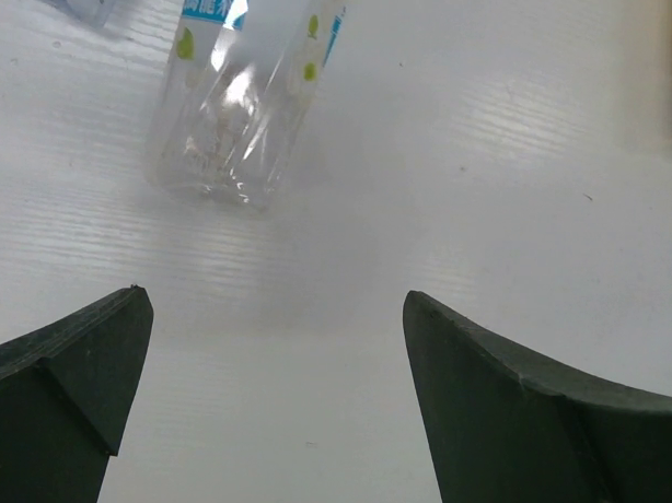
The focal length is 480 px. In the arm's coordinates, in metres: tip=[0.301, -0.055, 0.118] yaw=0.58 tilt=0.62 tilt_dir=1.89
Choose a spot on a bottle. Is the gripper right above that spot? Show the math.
Bottle: pixel (258, 26)
Going straight down, the gripper lands at: (245, 215)
Offset right in the image ≈ 0.002 m
Offset up in the image ≈ 0.085 m
Image right, in the arm's axes = (cos(yaw), sin(yaw)) = (cos(0.58), sin(0.58)) = (0.836, 0.548)
Image up, in the arm's axes = (-sin(yaw), cos(yaw)) = (-0.548, 0.836)
Move = offset right * image right + offset up * image up = 0.002 * (0.836, 0.548) + 0.085 * (-0.548, 0.836) = (-0.045, 0.072) m
Goal = tip + move = (0.301, -0.055) + (-0.045, 0.072) = (0.256, 0.017) m
Length of the move = sqrt((-0.045)^2 + 0.072^2) = 0.085 m
Lined up (within 0.02 m)? 0.085 >= 0.02, so no
